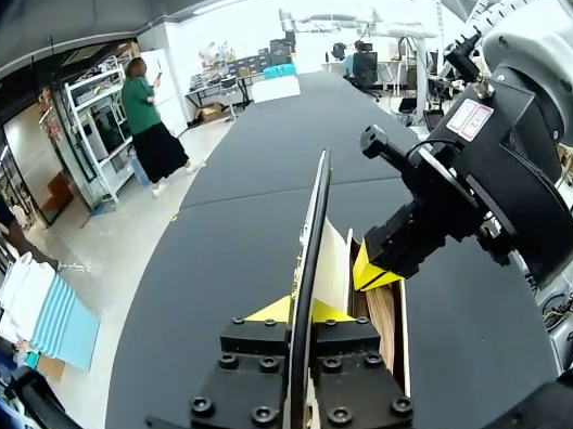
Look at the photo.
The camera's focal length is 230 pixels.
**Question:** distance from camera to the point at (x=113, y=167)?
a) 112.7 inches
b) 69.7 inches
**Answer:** a) 112.7 inches

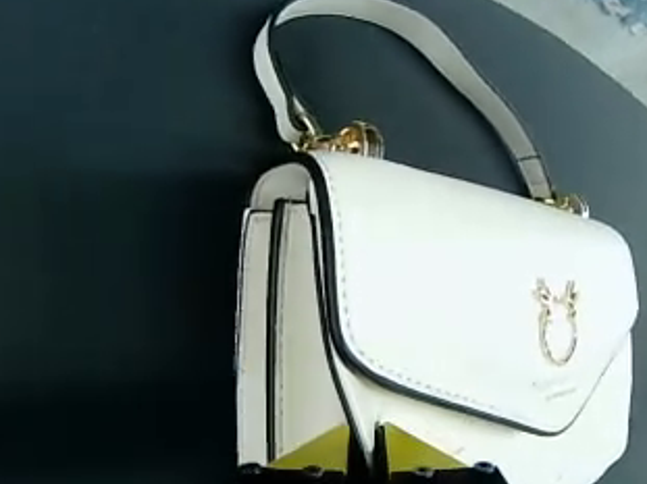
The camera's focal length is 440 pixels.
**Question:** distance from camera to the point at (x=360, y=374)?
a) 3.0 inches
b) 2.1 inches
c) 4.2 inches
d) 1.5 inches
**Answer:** c) 4.2 inches

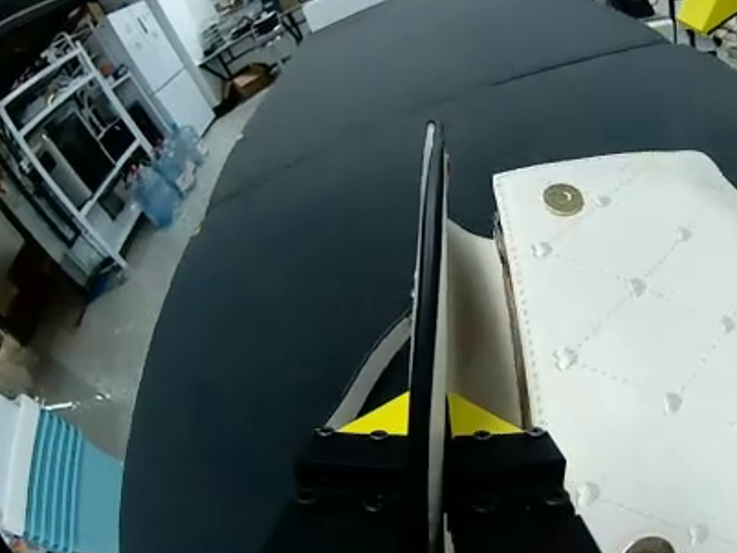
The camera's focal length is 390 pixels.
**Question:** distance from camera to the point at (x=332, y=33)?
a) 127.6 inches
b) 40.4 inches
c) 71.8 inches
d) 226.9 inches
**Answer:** b) 40.4 inches

